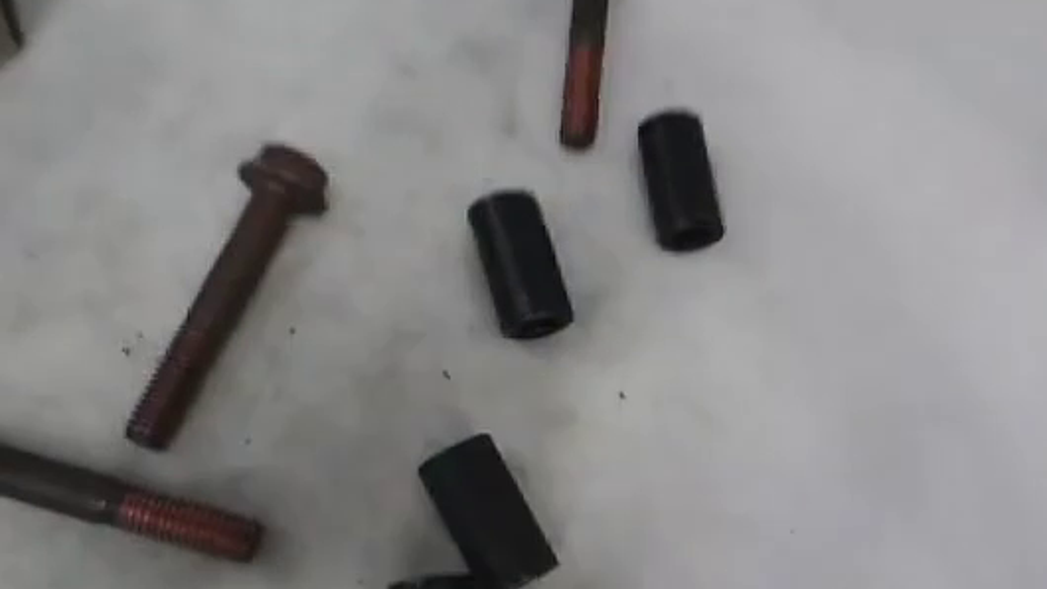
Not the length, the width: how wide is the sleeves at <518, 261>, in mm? 17 millimetres
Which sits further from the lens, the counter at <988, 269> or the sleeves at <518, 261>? The counter
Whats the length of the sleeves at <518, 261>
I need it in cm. 3.5 centimetres
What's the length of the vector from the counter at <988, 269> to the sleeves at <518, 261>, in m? 0.140 metres
